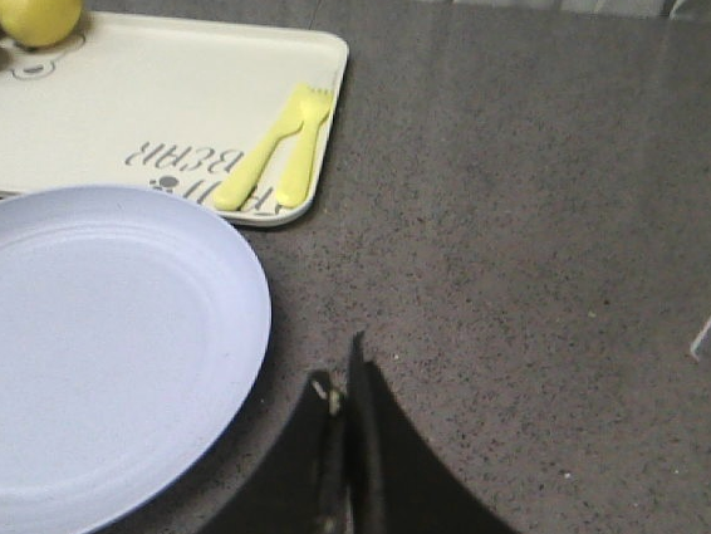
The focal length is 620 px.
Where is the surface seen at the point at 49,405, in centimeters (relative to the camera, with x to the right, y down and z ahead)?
(-15.6, 7.0, 31.4)

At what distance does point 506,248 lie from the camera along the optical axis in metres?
0.411

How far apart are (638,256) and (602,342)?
0.082 metres

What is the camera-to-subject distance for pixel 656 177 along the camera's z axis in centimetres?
46.9

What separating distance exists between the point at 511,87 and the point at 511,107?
0.033 metres

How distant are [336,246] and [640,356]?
0.619ft

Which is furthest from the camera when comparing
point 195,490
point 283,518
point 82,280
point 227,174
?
point 227,174

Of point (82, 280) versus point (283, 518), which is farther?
point (82, 280)

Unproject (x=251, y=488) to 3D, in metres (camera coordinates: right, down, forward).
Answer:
(-0.013, 0.027, 0.076)

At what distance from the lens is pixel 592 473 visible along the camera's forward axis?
30.9 cm

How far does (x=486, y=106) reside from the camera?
1.726 ft

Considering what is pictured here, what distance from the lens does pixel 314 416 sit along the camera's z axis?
9.3 cm

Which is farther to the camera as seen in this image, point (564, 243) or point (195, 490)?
point (564, 243)

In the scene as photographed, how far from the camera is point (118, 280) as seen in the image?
369mm

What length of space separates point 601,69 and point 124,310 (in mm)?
471

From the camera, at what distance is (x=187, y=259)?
0.376 metres

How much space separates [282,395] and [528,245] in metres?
0.192

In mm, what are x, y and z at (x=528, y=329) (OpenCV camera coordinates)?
(100, 36, 366)

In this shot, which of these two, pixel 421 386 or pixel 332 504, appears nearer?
pixel 332 504

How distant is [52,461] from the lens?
293 mm

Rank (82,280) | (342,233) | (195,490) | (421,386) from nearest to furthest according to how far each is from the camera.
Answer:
(195,490) < (421,386) < (82,280) < (342,233)

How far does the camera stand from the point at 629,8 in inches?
25.86

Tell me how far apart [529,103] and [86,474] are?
436mm
